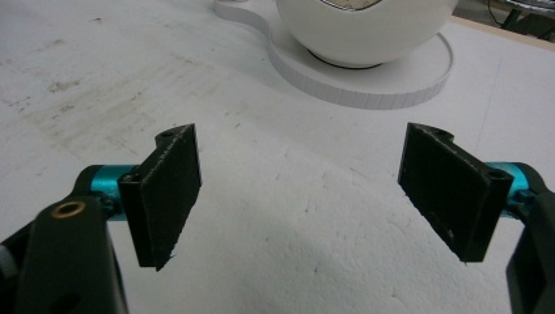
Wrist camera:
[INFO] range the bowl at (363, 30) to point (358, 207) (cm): 11.1
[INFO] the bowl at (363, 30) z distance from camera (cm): 18.1
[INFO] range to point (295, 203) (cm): 16.2
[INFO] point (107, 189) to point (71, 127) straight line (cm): 15.0
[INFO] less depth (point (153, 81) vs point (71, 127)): point (71, 127)
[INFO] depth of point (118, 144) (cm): 18.5
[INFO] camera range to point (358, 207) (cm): 16.2
